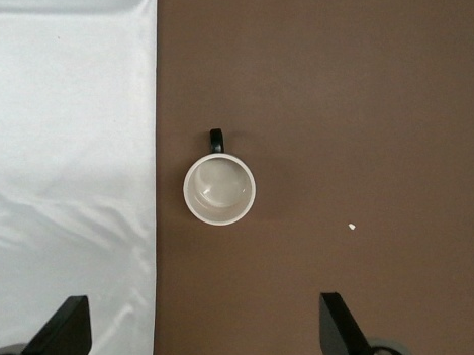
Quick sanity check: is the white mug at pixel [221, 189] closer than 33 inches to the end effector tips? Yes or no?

yes

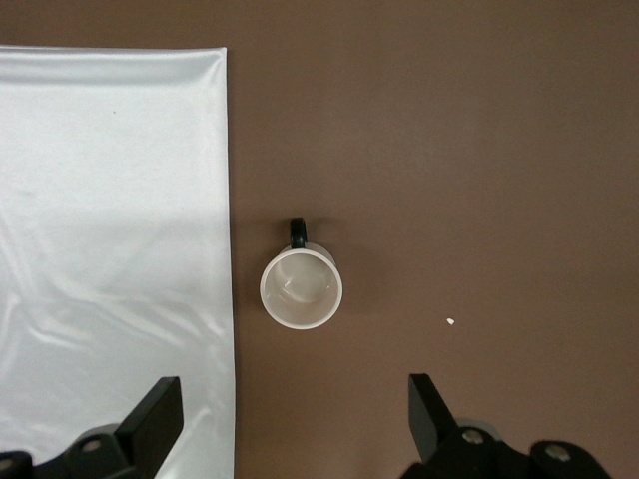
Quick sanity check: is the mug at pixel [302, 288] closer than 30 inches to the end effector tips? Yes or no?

yes

